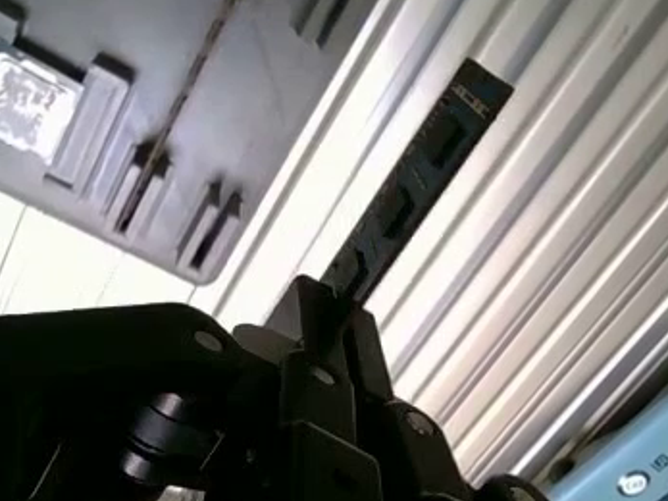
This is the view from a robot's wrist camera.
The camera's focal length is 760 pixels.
<question>How long is the ram at (416, 189) in actual size? No need to be exact.</question>
<answer>48 mm.</answer>
<question>The ram at (416, 189) is how far from the camera? No need to be exact.</question>
<answer>139 mm.</answer>
